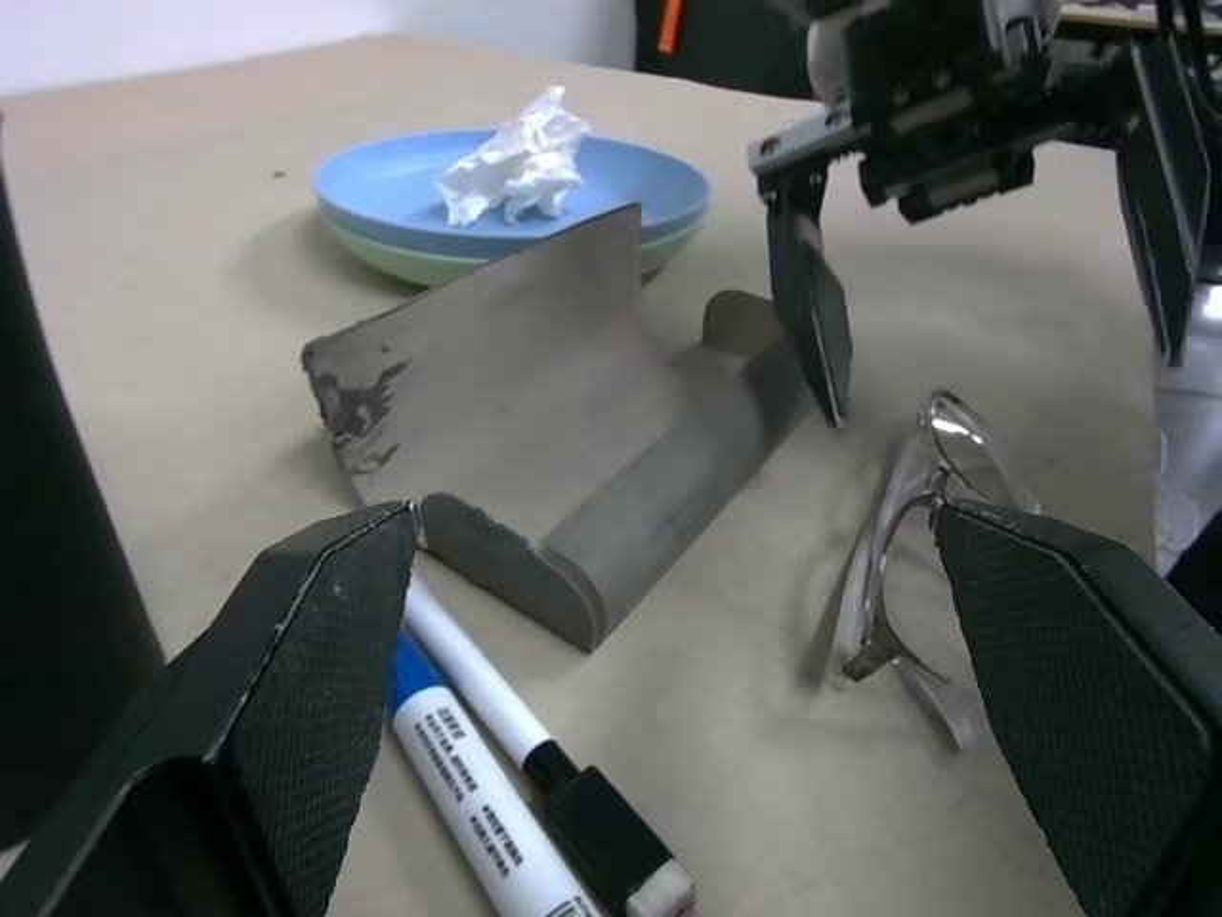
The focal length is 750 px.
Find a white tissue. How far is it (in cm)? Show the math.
Position in the image: (524, 167)
Opposite edges: (492, 138), (554, 216)
Size in pixels = √((554 - 492)² + (216 - 138)²) = 100 px
Real size ≈ 4.3 cm
Depth = focal length · real size / size in pixels = 750 · 4.3 / 100 = 32.2 cm
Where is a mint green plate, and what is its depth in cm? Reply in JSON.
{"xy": [422, 268], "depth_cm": 28.3}
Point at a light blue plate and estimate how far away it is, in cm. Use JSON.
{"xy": [375, 190], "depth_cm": 35.7}
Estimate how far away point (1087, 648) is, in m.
0.069
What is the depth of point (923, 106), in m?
0.189
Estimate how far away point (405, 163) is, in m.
0.377
